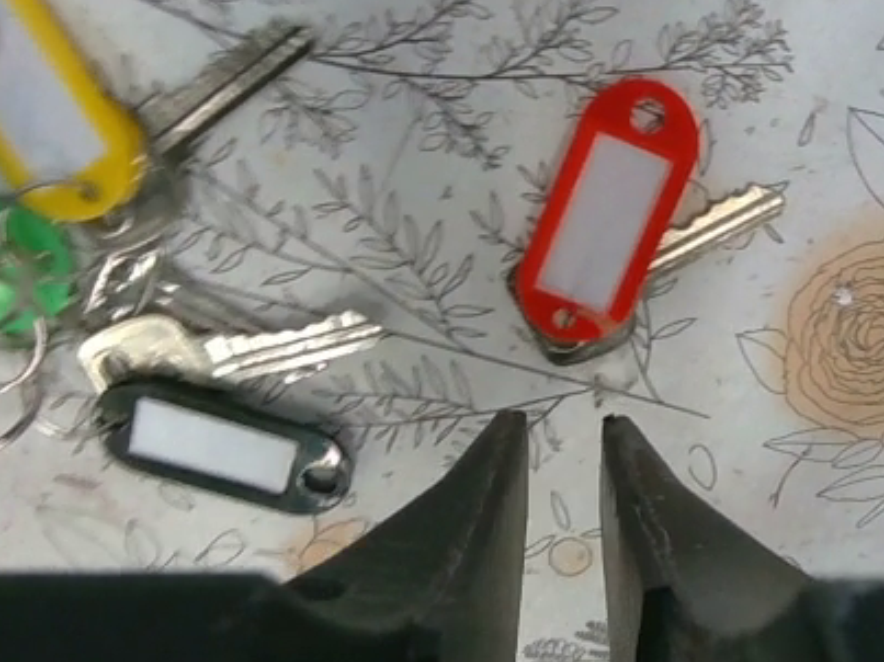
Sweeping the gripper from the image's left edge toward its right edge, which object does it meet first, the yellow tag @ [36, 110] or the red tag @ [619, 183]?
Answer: the yellow tag
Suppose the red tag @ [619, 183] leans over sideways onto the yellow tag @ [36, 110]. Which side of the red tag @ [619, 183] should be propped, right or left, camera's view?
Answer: left
